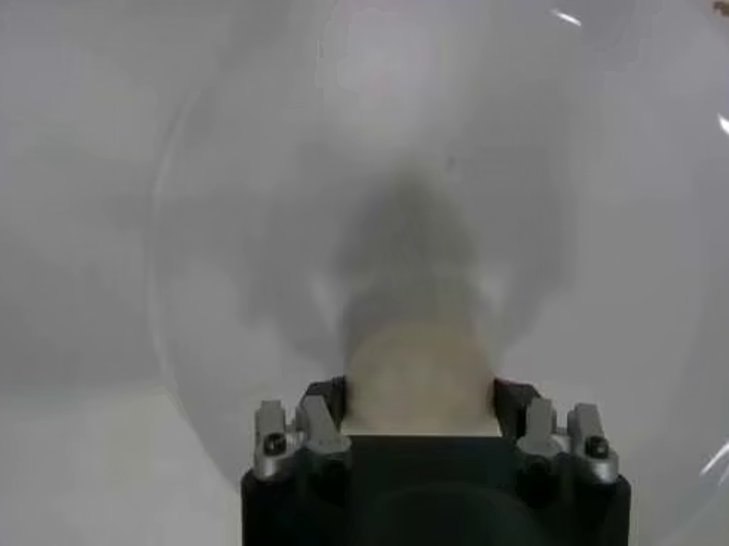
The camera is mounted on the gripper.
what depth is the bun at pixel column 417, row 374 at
0.231 metres
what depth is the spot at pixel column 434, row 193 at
0.244 metres
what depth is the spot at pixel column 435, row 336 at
0.235 metres
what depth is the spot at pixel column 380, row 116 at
0.240 metres
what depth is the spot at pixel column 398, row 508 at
0.130 metres
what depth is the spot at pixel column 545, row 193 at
0.247 metres
